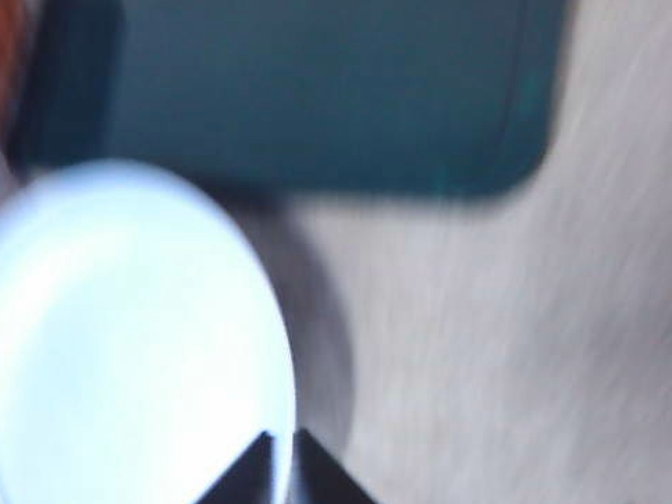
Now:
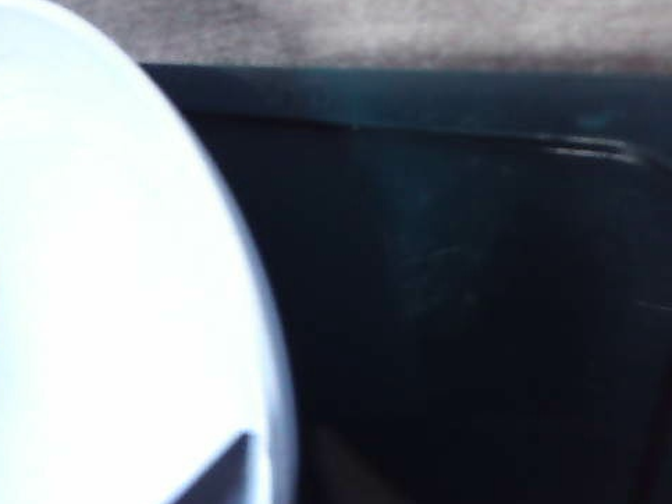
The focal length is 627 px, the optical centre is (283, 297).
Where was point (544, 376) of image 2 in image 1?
out of view
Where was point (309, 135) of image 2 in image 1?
out of view
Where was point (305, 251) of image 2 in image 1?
out of view
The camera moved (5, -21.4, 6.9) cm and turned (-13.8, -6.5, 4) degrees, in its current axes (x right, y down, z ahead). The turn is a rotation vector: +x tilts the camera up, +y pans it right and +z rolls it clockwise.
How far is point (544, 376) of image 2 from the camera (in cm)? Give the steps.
Same point in image 1: out of view, so can't triangulate
Estimated depth ≈ 10.1 cm
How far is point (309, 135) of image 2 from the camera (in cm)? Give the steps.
Same point in image 1: out of view, so can't triangulate
Estimated depth ≈ 12.2 cm
